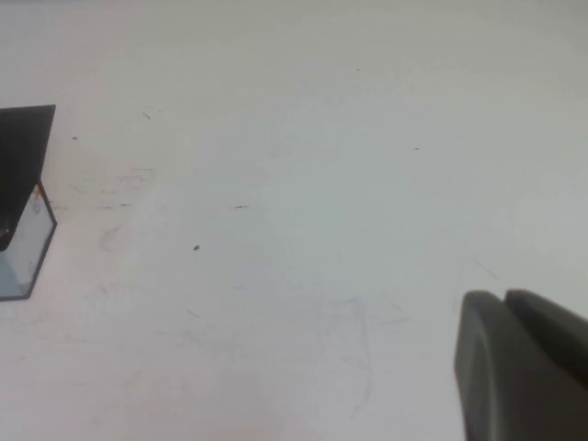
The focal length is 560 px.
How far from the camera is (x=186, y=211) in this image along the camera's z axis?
34.9 cm

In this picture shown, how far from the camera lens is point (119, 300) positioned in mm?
307
